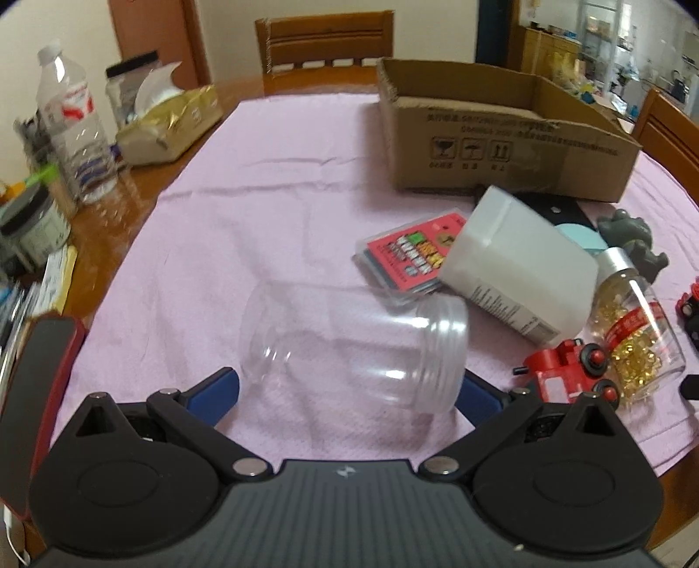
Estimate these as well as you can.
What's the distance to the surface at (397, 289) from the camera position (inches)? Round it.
7 inches

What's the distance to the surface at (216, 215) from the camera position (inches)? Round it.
10 inches

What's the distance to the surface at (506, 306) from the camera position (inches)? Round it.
6 inches

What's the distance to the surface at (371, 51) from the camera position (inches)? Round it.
28 inches

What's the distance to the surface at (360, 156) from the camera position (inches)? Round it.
12 inches

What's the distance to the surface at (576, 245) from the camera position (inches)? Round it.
6 inches

